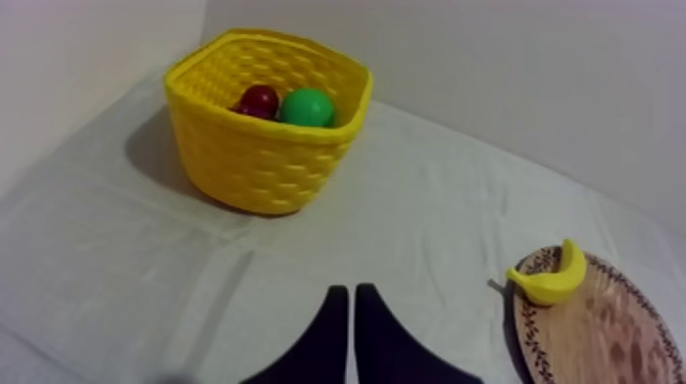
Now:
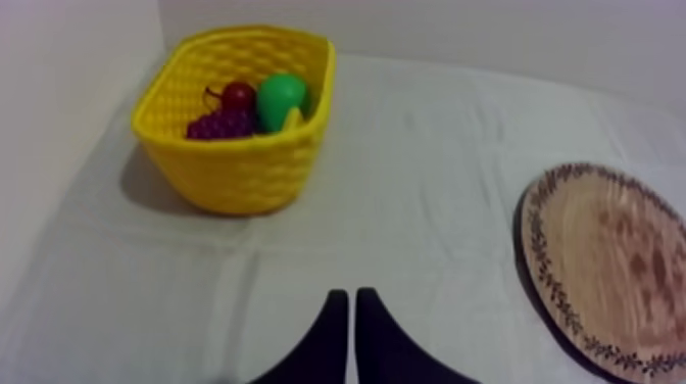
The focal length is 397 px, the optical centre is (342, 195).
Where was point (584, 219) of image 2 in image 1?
[572, 299]
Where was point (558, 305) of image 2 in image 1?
[541, 372]
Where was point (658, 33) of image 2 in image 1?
[666, 147]
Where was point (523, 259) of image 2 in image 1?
[512, 323]
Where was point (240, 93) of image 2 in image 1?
[269, 97]
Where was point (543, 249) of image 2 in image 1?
[532, 318]
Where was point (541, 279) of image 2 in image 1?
[528, 344]
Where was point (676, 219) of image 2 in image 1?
[655, 318]
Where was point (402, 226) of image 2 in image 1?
[399, 264]
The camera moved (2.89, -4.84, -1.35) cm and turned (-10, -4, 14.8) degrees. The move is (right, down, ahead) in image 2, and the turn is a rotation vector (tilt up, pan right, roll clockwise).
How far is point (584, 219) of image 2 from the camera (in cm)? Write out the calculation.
In image 1: (572, 299)
Lens distortion: too large to triangulate
Depth by eye ≈ 39.3 cm
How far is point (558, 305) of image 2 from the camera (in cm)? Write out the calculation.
In image 1: (541, 372)
Lens distortion: too large to triangulate
Depth by eye ≈ 31.7 cm
